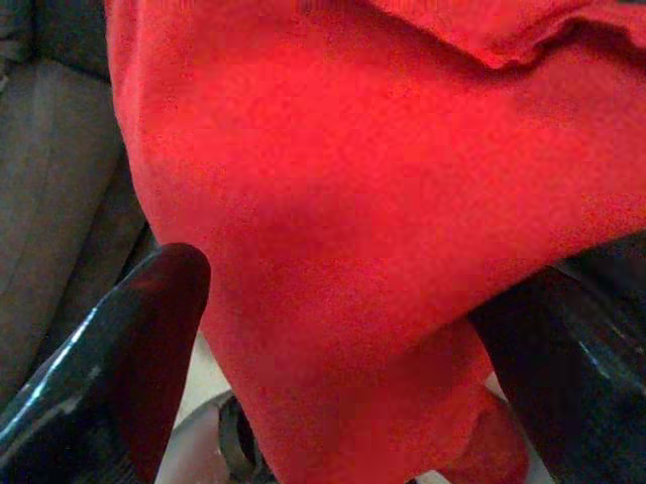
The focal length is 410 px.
From the camera's viewpoint, the closer of point column 448, row 440 and point column 366, row 342 is point column 366, row 342.
Of point column 72, row 345 and point column 368, row 400, the camera is farther from point column 368, row 400.
From the viewpoint of this photo, point column 505, row 334 is 72 millimeters away.
Looking through the camera, point column 480, row 72 is about 72 millimeters away.
The range from the camera to point column 306, row 407 is 98 millimeters.
